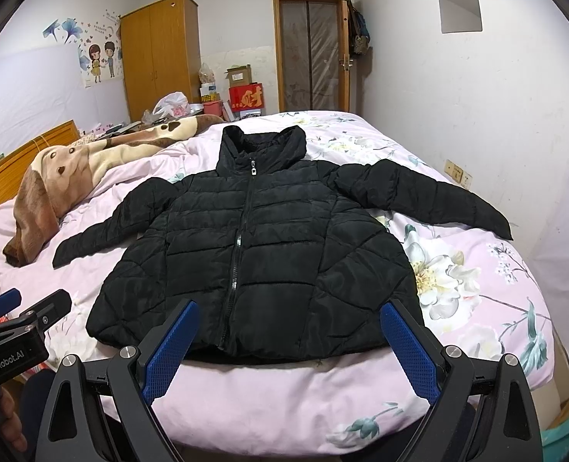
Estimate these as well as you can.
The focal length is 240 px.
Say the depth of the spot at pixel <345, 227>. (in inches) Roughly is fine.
15 inches, roughly.
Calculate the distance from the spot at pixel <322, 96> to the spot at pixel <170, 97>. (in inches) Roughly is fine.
My estimate is 75 inches.
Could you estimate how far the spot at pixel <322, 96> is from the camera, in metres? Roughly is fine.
Close to 2.70 metres.
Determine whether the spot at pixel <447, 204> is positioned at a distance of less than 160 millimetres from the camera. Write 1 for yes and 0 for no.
0
